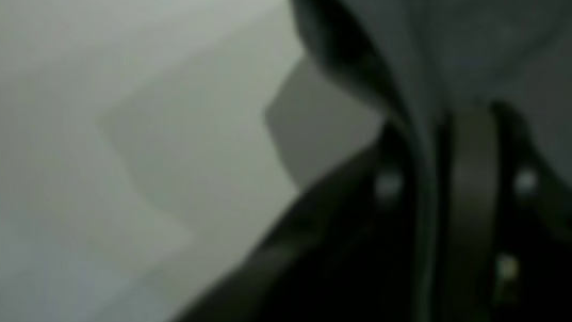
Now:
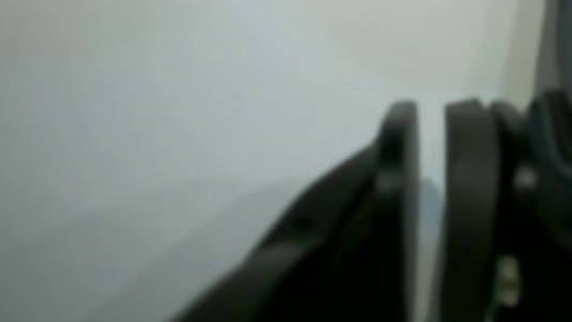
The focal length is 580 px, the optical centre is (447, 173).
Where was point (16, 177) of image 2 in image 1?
out of view
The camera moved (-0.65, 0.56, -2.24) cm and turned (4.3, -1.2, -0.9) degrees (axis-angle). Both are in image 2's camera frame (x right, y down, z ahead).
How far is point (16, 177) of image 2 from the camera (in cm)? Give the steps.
Match in image 1: out of view, so can't triangulate
Depth by eye ≈ 12.9 cm
